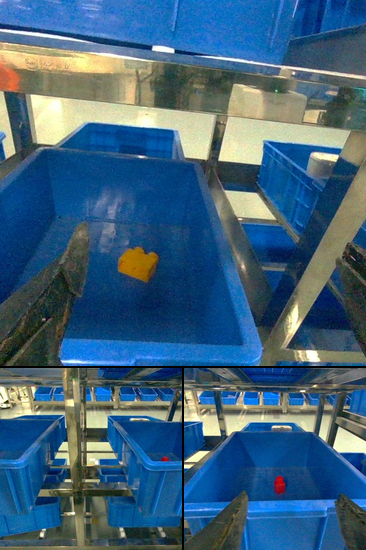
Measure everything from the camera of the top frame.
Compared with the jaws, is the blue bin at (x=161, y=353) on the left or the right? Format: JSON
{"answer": "left"}
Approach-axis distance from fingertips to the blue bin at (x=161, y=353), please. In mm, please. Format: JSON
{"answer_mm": 81}
